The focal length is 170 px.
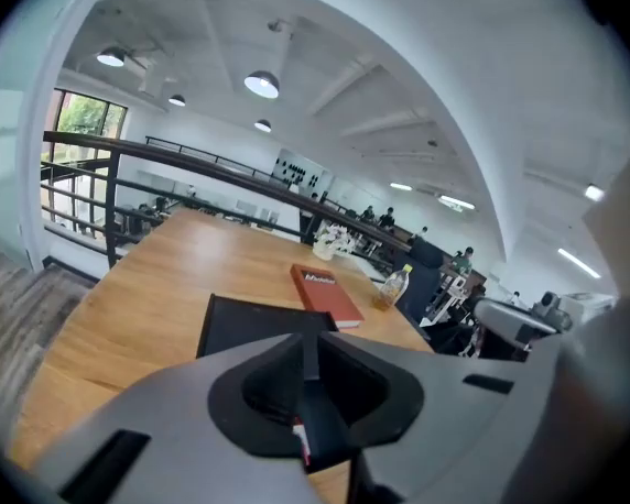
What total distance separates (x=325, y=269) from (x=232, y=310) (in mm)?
550

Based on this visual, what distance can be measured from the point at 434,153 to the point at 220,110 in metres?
6.94

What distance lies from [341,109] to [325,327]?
233.85 inches

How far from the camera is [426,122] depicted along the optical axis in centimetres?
267.8

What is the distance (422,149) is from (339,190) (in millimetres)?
4122

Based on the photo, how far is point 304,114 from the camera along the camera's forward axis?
512.8 cm

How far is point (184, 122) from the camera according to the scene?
13.388 feet

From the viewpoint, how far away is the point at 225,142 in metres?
5.08

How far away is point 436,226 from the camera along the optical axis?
5225 millimetres

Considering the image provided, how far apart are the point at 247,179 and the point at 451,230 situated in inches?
250.85

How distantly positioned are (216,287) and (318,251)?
546 millimetres

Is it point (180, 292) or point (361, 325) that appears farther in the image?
point (361, 325)

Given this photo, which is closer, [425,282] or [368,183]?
[425,282]

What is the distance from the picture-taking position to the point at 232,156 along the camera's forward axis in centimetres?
546.8

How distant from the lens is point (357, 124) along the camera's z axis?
14.986 feet

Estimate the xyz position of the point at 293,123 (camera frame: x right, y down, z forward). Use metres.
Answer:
(-0.766, -4.850, 5.286)

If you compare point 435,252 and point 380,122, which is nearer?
point 435,252

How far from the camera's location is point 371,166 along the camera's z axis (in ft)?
22.53

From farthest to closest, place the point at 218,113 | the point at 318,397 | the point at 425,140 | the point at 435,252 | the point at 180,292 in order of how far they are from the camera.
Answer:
the point at 218,113 > the point at 425,140 > the point at 435,252 > the point at 180,292 > the point at 318,397

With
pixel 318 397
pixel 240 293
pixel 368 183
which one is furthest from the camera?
pixel 368 183

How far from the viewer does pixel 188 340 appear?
227mm

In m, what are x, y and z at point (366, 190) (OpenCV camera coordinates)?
(2.450, -2.897, 7.469)

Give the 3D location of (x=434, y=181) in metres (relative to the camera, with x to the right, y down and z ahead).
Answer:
(4.200, -2.458, 4.875)
